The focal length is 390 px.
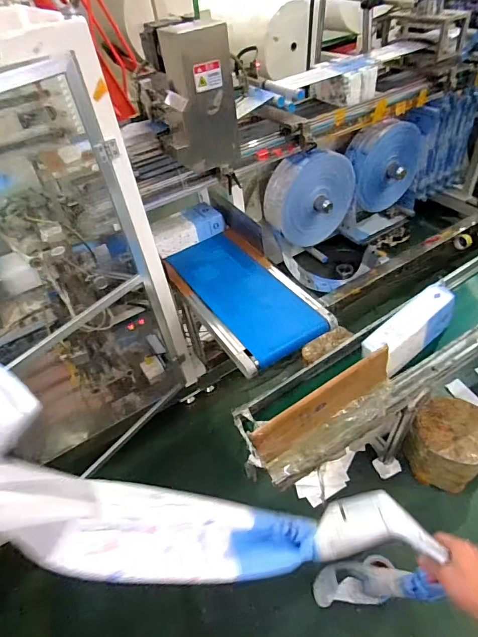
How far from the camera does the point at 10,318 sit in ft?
4.759

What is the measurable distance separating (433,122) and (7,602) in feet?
8.774

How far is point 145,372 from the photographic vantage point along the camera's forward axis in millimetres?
1876

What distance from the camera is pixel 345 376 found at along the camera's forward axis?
1153 mm

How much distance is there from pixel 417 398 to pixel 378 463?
0.507 meters

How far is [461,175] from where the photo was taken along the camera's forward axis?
97.59 inches

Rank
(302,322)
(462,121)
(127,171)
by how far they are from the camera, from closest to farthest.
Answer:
(127,171)
(302,322)
(462,121)

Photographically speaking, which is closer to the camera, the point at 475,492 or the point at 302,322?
the point at 302,322

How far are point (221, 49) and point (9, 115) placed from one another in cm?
81.7

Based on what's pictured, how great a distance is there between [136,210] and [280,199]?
88.4cm

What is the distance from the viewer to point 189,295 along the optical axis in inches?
59.34

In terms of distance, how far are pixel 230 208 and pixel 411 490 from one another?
1.397m

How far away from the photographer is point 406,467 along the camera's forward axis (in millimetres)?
1585

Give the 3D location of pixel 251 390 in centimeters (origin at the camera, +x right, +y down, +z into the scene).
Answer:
(6.1, 35.5, 192.3)

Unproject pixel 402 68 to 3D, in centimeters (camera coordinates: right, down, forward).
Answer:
(78.0, -118.8, 185.5)

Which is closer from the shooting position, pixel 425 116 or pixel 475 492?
pixel 475 492

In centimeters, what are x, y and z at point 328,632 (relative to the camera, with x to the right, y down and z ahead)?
(27.4, 96.1, 119.2)

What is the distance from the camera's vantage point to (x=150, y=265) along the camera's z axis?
1331mm

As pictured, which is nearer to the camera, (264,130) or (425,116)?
(264,130)

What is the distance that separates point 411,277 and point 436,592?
197.4 centimetres

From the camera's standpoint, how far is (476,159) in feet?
7.811

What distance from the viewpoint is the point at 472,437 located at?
1420mm

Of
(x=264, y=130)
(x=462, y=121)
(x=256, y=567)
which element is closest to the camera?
(x=256, y=567)
